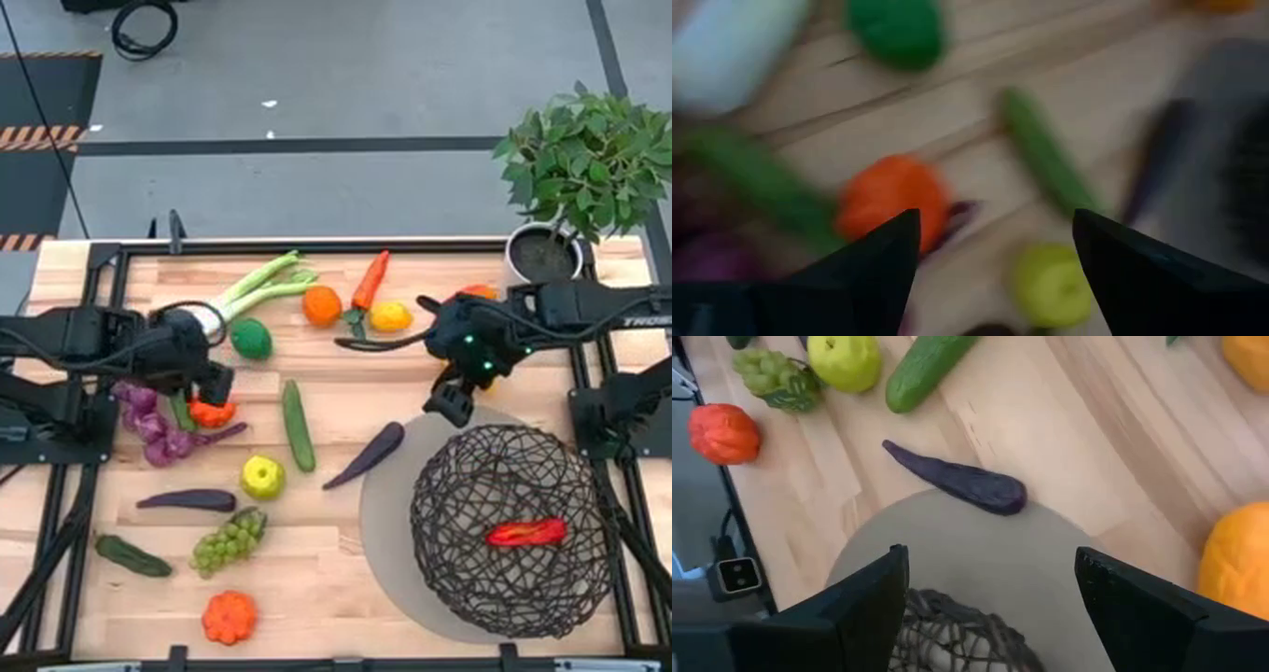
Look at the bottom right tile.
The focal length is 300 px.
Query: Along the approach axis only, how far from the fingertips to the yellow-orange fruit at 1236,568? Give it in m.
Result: 0.073
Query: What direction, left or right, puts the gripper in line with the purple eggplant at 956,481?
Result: left
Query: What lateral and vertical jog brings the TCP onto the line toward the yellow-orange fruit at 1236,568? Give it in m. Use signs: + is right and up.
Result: 0.165, -0.051
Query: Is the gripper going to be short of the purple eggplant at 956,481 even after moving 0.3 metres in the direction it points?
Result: nope
